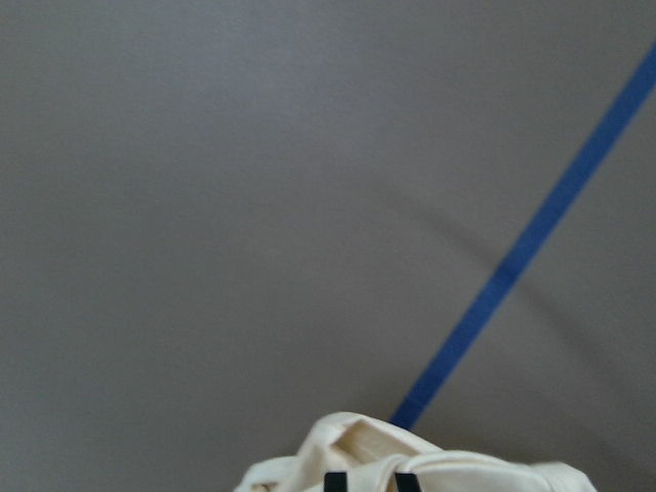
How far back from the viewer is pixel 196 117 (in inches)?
8.98

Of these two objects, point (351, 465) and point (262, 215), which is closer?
point (351, 465)

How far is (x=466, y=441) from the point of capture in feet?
0.69

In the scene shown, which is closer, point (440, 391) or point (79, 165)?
point (440, 391)

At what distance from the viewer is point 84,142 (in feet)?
0.78

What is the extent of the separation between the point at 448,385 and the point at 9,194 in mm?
238

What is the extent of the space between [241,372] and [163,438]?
0.05m

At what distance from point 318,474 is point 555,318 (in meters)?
0.12

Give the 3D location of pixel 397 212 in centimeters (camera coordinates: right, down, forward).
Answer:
(3.1, -1.4, 21.4)

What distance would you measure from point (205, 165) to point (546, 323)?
17.1cm

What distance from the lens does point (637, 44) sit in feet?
0.64

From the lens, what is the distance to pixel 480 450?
208mm

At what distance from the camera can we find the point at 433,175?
8.30 inches

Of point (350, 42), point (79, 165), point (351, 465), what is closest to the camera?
point (351, 465)

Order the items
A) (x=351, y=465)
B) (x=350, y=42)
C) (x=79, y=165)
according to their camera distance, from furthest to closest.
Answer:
(x=79, y=165) > (x=350, y=42) > (x=351, y=465)

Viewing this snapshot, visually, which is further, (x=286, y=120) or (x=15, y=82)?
(x=15, y=82)

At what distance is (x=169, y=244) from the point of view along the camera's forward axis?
0.752 ft

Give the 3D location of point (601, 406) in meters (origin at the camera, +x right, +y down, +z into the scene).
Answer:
(0.116, 0.069, 0.201)

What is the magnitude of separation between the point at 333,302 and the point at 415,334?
0.04 metres

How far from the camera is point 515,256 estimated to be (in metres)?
0.20

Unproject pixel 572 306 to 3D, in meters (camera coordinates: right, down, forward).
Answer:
(0.104, 0.027, 0.202)

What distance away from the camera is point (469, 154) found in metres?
0.21

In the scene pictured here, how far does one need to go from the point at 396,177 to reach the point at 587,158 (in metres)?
0.08
